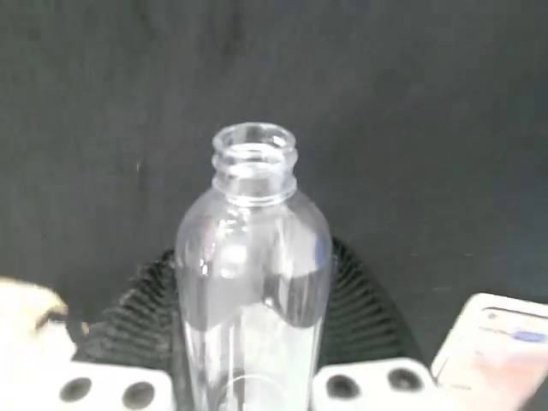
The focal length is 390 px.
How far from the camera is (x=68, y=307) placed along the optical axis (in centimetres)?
20.8

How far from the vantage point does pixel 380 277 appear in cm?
20.5

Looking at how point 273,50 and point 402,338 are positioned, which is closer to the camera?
point 402,338

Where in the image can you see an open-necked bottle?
[253,215]

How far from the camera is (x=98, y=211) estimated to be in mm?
188

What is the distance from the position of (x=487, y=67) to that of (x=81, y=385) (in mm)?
183

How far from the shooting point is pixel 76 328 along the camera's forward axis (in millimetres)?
213

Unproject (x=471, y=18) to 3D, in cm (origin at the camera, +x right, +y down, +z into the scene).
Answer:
(8.2, -7.4, 15.8)

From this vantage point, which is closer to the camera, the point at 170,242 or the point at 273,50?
the point at 273,50

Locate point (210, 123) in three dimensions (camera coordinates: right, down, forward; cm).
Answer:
(-2.6, -3.5, 17.3)

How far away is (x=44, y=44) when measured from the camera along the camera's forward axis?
6.24 inches

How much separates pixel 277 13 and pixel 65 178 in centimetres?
12.0

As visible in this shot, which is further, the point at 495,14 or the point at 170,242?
the point at 170,242

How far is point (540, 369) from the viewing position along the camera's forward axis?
233 millimetres

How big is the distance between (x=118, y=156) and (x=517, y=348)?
0.243m

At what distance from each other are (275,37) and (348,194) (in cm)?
7.8

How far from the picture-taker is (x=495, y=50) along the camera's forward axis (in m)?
0.163

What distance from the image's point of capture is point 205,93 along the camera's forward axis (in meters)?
0.168
